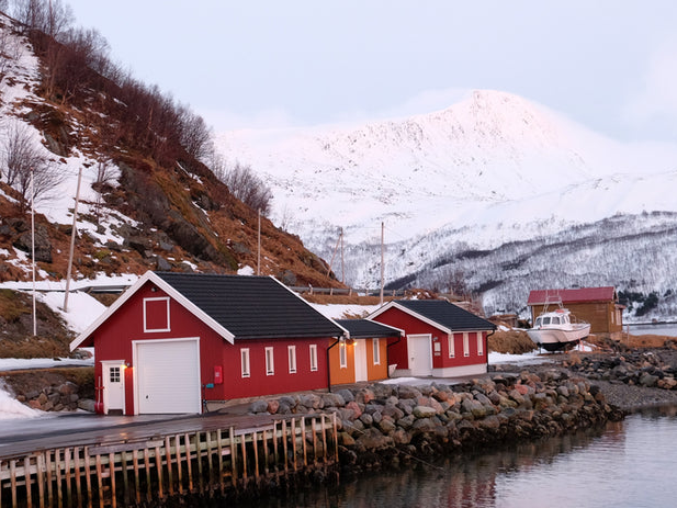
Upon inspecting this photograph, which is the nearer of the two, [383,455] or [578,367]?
[383,455]

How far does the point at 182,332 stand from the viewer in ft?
117

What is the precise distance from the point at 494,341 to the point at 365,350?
3287cm

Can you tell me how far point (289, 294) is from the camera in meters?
42.0

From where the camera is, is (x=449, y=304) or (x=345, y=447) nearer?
(x=345, y=447)

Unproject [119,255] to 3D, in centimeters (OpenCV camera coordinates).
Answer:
(-1741, 9, 7367)

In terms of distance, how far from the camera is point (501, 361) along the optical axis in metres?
70.8

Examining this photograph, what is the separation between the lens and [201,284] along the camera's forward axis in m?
37.6

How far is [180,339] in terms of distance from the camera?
3581 cm

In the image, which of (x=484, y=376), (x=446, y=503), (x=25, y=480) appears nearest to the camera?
(x=25, y=480)

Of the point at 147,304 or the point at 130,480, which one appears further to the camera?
the point at 147,304

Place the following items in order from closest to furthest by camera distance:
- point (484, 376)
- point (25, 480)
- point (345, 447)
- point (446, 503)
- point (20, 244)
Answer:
1. point (25, 480)
2. point (446, 503)
3. point (345, 447)
4. point (484, 376)
5. point (20, 244)

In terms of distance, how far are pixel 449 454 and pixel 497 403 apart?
7.10m

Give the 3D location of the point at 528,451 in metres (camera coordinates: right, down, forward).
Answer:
(7.70, 8.01, 37.38)

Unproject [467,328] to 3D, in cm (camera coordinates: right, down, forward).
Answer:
(759, 438, 5405)

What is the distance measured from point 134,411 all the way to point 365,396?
9193mm

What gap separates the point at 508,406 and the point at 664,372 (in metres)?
27.3

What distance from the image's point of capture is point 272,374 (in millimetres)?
37564

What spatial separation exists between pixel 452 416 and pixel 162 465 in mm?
15306

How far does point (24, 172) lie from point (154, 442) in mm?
58960

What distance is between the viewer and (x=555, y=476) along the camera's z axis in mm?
31805

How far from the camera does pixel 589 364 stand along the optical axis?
6908cm

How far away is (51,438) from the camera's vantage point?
27.8 m
